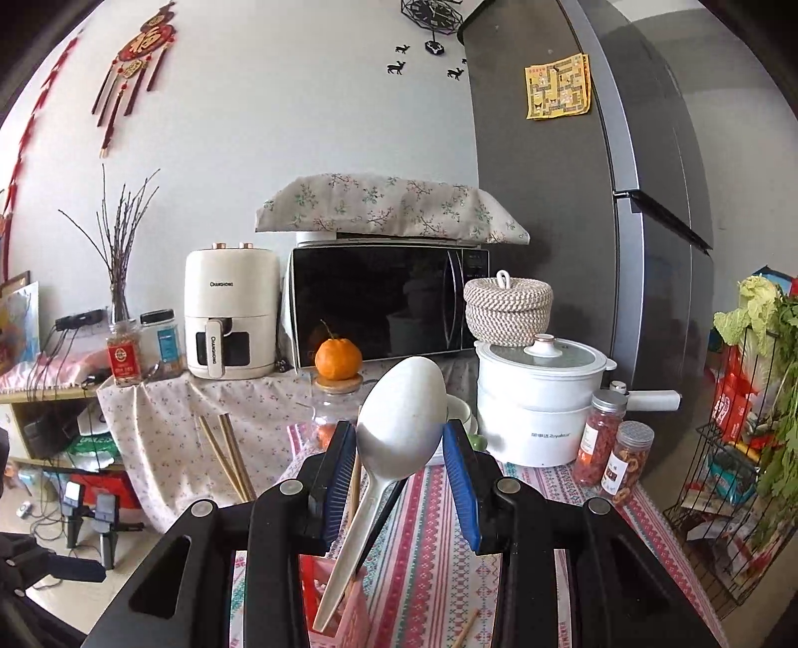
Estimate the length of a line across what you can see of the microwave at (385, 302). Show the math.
True span ~ 24.5 cm
Edges: (381, 242), (390, 358)
Span in the image = sqrt((390 - 381)**2 + (358 - 242)**2) = 116 px
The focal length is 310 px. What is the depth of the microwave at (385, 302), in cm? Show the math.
Distance from the camera = focal length * true span / span in the image = 310 * 24.5 / 116 = 65.5 cm
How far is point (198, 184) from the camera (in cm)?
66.4
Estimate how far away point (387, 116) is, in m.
0.799
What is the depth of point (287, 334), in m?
0.638
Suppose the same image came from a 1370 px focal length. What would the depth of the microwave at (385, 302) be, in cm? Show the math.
Distance from the camera = focal length * true span / span in the image = 1370 * 24.5 / 116 = 289.4 cm
